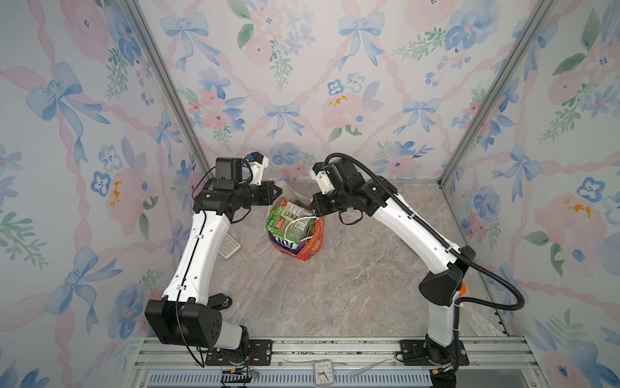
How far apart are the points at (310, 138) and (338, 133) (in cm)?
12.5
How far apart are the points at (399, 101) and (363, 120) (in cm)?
15.4
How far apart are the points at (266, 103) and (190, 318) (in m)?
0.818
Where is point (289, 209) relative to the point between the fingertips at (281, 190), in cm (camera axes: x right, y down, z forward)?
2.3, 6.0, 3.6
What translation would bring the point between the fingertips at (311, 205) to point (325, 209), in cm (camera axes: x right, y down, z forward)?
3.8, 0.9, -9.5
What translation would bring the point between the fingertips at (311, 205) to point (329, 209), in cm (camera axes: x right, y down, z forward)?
5.0, 1.0, -9.4
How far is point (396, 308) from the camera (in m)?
0.848
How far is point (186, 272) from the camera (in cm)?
42.8
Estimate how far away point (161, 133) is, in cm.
86.6
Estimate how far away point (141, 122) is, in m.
0.759
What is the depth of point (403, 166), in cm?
120.0
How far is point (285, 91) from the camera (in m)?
0.920
